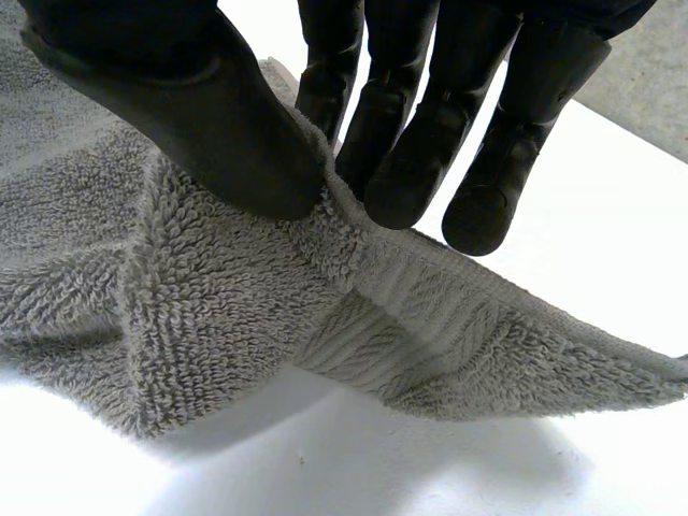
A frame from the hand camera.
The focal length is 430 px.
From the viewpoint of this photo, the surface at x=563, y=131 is 51 cm away.
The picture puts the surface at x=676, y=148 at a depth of 56 cm.
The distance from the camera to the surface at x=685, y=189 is 48 cm.
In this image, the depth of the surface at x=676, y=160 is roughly 53 cm.
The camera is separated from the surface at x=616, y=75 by 58 cm.
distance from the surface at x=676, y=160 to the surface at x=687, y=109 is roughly 7 cm
